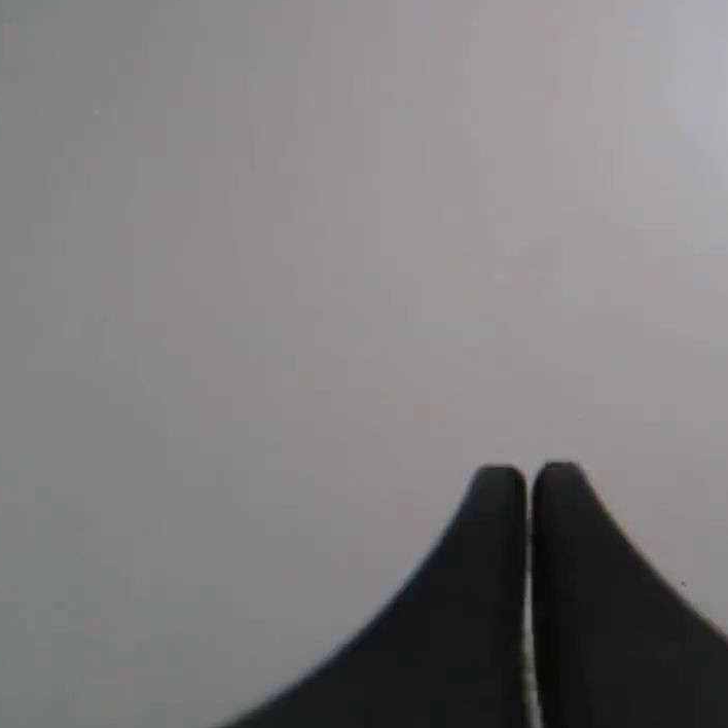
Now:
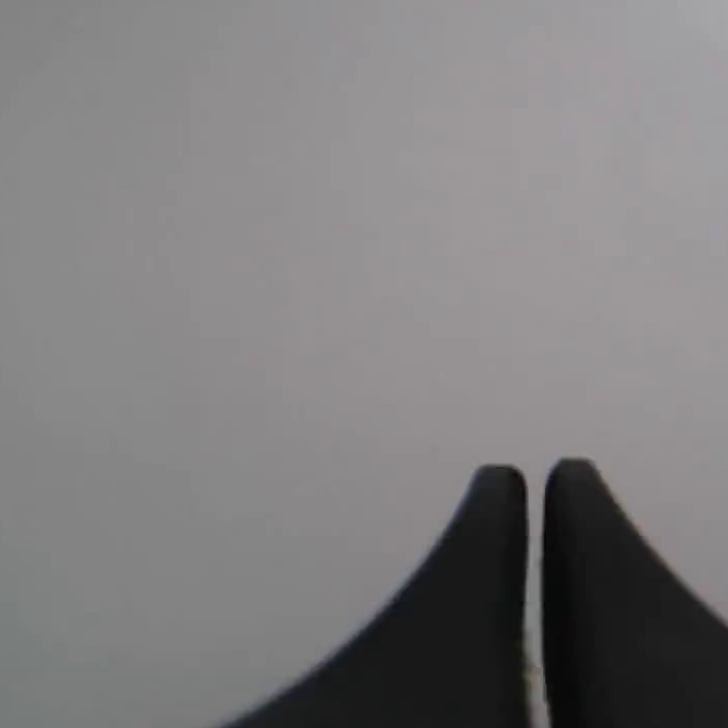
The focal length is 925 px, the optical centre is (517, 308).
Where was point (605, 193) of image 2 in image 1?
[492, 338]
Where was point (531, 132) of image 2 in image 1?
[430, 277]
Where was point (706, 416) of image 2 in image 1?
hidden
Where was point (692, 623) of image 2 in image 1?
on the gripper
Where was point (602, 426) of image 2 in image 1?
hidden
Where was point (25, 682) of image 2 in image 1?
out of view
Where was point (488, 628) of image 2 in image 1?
on the gripper
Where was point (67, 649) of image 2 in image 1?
out of view
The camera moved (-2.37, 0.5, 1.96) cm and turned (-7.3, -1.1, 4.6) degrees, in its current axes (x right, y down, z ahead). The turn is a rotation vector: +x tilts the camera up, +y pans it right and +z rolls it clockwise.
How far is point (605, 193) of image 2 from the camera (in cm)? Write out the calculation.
Same point in image 1: (492, 338)
Lens distortion: small
Without the rotation = (492, 338) rotated by (7.3, 1.1, -4.6) degrees = (507, 221)
Shift in x = 507 - 605 = -98 px
Pixels from centre = 507 - 517 = -10 px
Depth = (focal length · move right - pixels from centre · move ahead) / shift = (925 · (-2.37) - (-10) · 1.96) / (-98) = (-2192.25 - (-19.6)) / (-98) = -2172.65 / (-98) = 22.2 cm
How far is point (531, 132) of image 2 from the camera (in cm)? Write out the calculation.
Same point in image 1: (430, 277)
Lens distortion: small
Without the rotation = (430, 277) rotated by (7.3, 1.1, -4.6) degrees = (440, 165)
Shift in x = 440 - 531 = -91 px
Pixels from centre = 440 - 517 = -77 px
Depth = (focal length · move right - pixels from centre · move ahead) / shift = (925 · (-2.37) - (-77) · 1.96) / (-91) = (-2192.25 - (-150.92)) / (-91) = -2041.33 / (-91) = 22.4 cm
